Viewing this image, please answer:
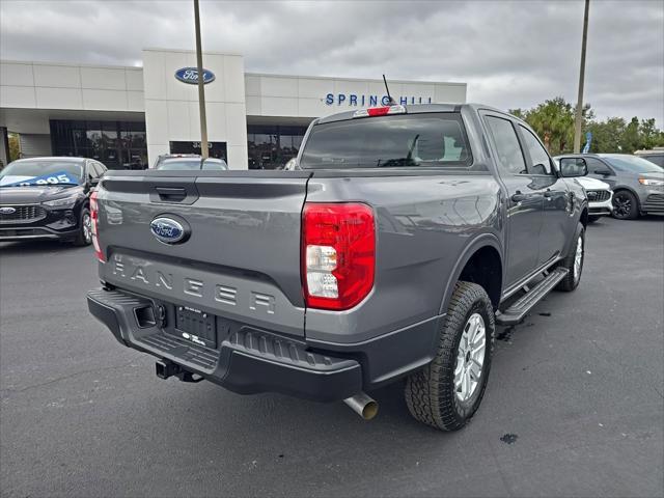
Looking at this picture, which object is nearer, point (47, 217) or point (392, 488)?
point (392, 488)

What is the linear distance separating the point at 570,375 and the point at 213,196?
2841mm

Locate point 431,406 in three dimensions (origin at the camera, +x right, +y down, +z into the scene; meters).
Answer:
(0.52, 0.83, 2.50)

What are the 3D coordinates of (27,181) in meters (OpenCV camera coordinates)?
(-5.47, -1.22, 8.49)

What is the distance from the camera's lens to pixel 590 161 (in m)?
12.6

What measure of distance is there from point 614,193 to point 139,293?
42.1 feet

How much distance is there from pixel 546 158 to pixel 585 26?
1883 centimetres

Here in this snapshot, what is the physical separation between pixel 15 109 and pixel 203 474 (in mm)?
27807

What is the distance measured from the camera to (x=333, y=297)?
190cm

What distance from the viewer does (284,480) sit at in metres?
2.33

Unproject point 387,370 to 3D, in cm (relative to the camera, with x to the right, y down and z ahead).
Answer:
(25, 54, 209)

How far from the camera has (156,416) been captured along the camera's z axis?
2.93 m

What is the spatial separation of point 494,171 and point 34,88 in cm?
2661

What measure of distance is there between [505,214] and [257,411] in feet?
6.76

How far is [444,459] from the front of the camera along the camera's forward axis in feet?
8.12

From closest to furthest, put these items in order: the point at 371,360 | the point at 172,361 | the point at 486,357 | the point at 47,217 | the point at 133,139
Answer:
1. the point at 371,360
2. the point at 172,361
3. the point at 486,357
4. the point at 47,217
5. the point at 133,139

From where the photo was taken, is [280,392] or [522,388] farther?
[522,388]

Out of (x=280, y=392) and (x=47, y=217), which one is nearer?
(x=280, y=392)

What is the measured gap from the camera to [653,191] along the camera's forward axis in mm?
11562

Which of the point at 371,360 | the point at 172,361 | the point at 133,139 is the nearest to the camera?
the point at 371,360

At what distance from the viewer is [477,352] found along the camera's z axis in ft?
9.28

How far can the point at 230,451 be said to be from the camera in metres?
2.58

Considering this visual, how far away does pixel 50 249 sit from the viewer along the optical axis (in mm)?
8539
